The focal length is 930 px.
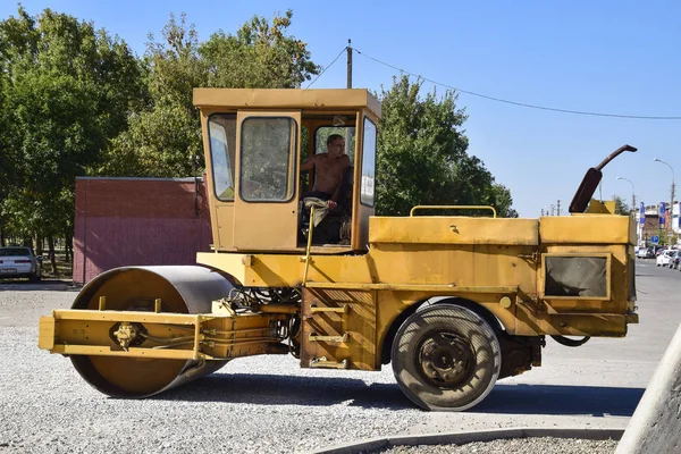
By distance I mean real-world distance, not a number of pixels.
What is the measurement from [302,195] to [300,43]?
40.9 meters

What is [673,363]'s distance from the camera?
4.87m

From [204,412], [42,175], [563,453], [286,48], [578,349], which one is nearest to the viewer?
[563,453]

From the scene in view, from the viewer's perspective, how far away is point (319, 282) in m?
9.25

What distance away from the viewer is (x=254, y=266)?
9414mm

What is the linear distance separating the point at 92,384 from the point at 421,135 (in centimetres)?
3573

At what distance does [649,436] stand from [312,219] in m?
5.10

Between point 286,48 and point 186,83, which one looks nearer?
point 186,83

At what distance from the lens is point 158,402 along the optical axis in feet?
30.2

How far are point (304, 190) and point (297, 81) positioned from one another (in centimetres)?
3584

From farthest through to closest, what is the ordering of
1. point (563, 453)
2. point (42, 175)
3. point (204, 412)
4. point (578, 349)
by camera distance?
point (42, 175), point (578, 349), point (204, 412), point (563, 453)

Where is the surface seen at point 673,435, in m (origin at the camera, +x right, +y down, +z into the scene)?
(1.74, 1.09, 4.85)

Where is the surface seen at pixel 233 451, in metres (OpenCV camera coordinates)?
(-0.80, 1.67, 6.91)

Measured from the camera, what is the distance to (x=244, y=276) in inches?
370

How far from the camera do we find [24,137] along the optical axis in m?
36.3

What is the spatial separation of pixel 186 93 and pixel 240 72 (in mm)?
2599

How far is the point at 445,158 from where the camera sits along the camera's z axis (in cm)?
4306

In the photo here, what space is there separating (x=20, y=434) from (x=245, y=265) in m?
2.83

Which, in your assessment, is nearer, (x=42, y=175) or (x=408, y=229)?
(x=408, y=229)

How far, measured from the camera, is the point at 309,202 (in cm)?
959

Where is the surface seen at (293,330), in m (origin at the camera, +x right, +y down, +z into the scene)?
(-0.50, 1.10, 9.86)

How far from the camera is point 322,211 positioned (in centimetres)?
957
